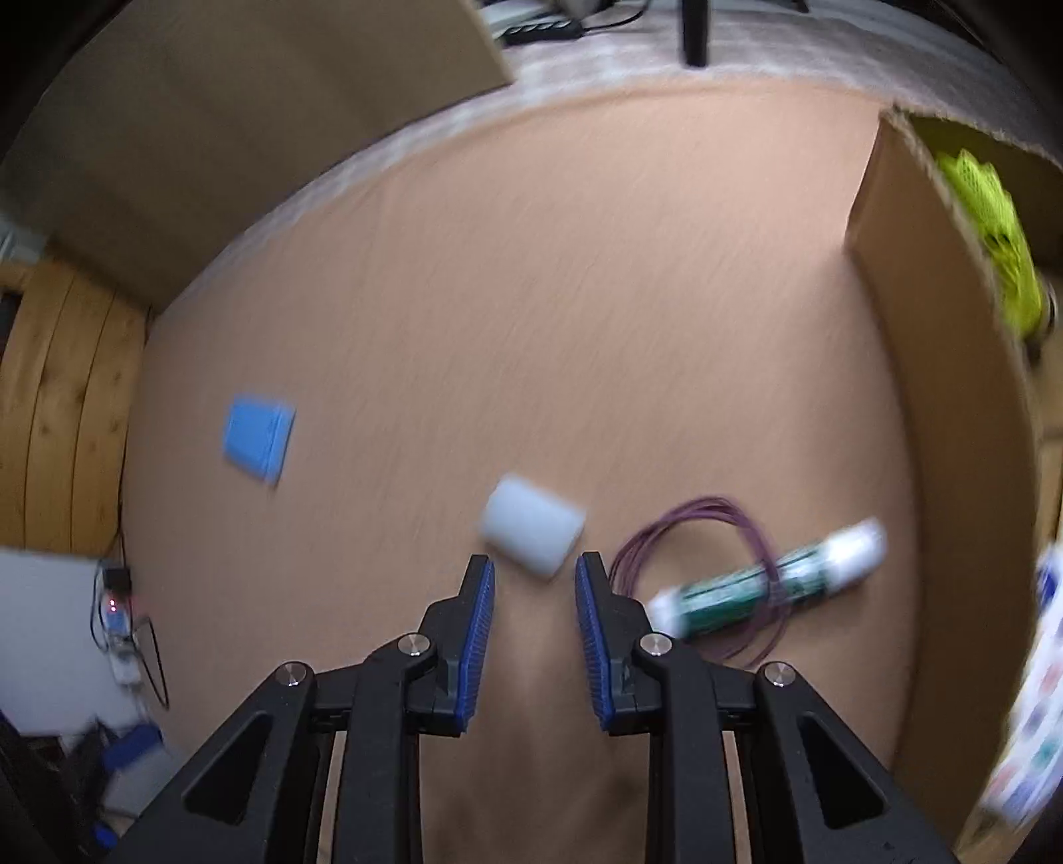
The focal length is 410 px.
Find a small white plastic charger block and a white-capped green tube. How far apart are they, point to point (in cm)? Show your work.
Small white plastic charger block: pixel (525, 523), depth ≈ 13.0 cm
White-capped green tube: pixel (710, 604), depth ≈ 11.1 cm
Gap across the image ≈ 6.1 cm
Depth gap = 13.0 - 11.1 = 1.9 cm
Straight-line distance = sqrt(gap across the image^2 + depth gap^2) = sqrt(6.1^2 + 1.9^2) = 6.4 cm
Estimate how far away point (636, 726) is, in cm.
6.3
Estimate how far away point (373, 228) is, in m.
0.20
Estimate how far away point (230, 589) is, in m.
0.21
